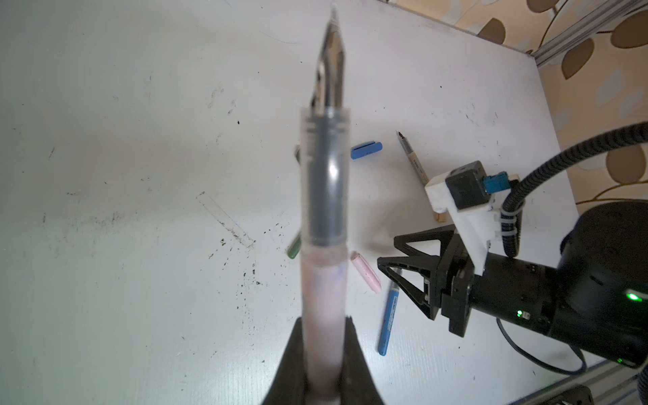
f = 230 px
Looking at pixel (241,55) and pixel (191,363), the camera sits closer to pixel (191,363).
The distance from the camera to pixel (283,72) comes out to thirty-five centimetres.
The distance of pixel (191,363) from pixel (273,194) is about nineteen centimetres.
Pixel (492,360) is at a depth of thirty-seven centimetres.
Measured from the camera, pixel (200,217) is twenty-seven centimetres away.
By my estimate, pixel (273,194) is thirty centimetres from the camera.
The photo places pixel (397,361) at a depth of thirty-one centimetres.
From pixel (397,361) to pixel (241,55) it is forty-six centimetres.
